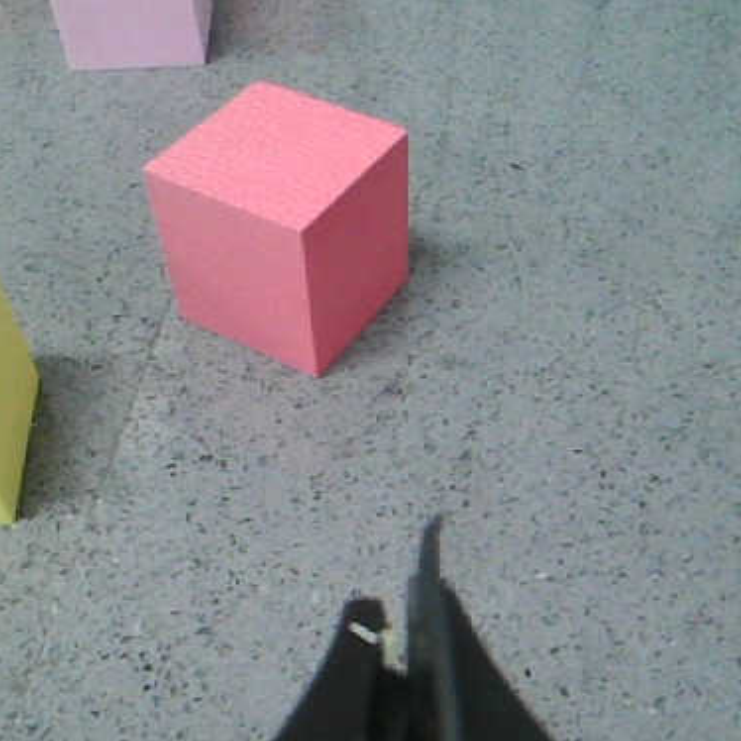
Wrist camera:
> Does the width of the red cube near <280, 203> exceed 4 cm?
Yes
